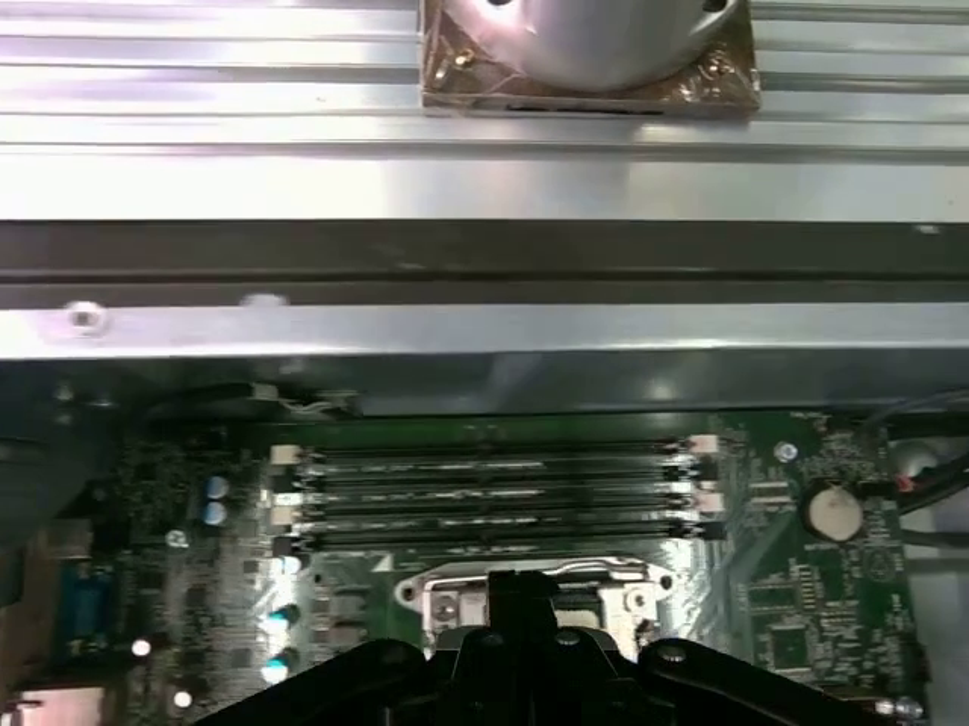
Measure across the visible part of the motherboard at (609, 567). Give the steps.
True span ≈ 30.5 cm
Edges: (65, 568), (904, 567)
Apparent span = √((904 - 65)² + (568 - 567)²) = 839 px
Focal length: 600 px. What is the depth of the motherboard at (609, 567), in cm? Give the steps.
Depth = focal length × true span / apparent span = 600 × 30.5 / 839 = 21.8 cm
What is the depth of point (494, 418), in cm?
22.6
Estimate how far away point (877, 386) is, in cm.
18.7
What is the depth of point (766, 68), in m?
0.292
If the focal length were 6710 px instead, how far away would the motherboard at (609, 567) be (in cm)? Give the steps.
Depth = focal length × true span / apparent span = 6710 × 30.5 / 839 = 243.9 cm
